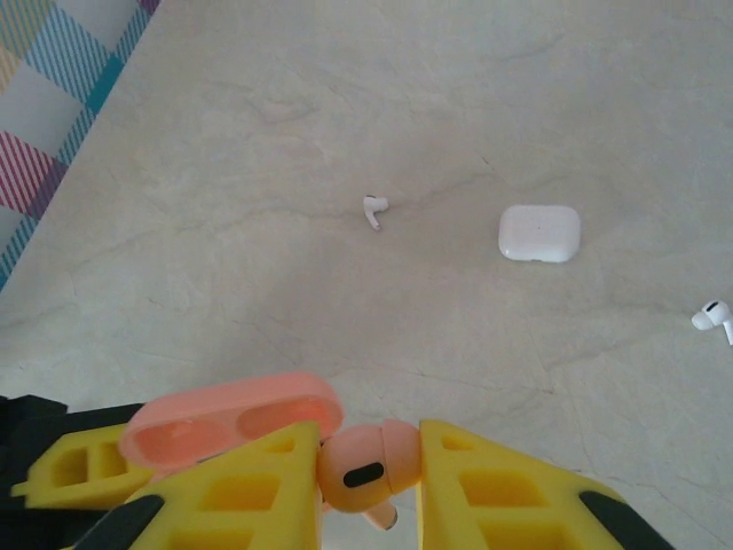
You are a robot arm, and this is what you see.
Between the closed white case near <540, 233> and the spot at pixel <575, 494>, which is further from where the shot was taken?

the closed white case near <540, 233>

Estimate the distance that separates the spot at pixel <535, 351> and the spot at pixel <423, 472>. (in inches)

11 inches

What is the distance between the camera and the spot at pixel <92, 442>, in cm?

14 centimetres

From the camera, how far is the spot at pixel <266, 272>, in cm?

44 centimetres

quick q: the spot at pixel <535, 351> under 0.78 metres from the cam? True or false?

true

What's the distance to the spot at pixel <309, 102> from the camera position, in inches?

19 inches

